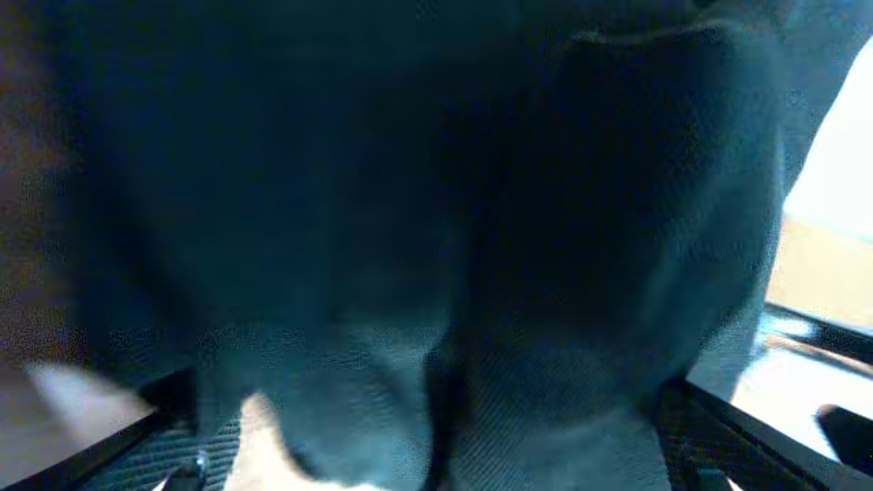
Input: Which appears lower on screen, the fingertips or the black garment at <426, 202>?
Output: the fingertips
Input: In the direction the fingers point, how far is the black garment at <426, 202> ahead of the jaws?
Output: 1.2 centimeters
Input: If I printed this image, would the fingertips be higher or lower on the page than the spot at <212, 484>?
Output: higher
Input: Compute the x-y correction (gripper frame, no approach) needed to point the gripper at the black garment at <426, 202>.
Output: 0.2 centimeters to the left; 4.1 centimeters up
